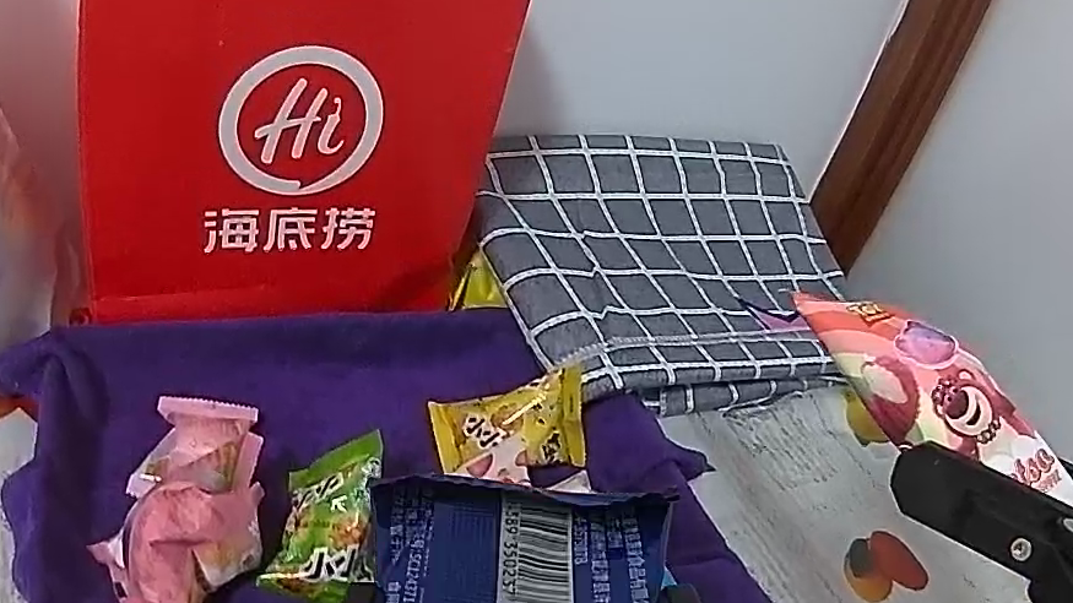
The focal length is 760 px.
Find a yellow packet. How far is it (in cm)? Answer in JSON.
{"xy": [542, 409], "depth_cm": 39.3}
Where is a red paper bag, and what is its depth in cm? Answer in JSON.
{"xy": [297, 50], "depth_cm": 31.5}
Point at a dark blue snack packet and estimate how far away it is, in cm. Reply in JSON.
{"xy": [515, 592], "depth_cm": 11.4}
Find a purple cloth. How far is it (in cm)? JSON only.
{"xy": [331, 376], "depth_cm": 43.1}
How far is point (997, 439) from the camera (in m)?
0.15
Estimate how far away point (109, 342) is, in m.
0.37
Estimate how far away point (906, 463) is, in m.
0.16
